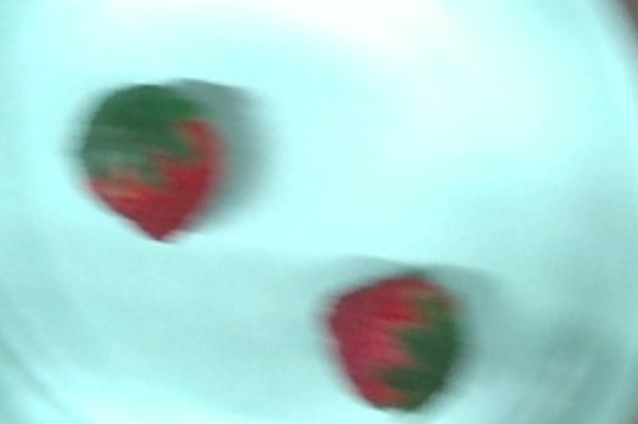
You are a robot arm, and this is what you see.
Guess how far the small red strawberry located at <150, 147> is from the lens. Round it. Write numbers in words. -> nineteen centimetres
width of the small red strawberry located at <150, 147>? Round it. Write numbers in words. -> three centimetres
